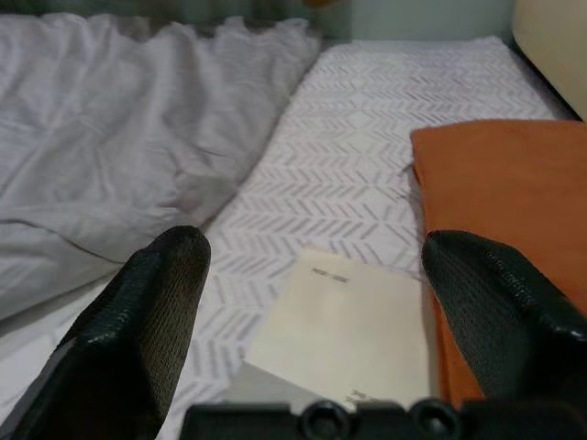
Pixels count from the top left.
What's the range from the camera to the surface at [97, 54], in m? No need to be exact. 0.80m
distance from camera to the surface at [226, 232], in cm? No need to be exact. 44cm
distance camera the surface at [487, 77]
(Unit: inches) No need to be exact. 28in
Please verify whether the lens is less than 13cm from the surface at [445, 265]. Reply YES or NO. YES
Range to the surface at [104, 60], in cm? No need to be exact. 78cm
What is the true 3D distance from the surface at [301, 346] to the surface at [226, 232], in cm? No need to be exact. 17cm
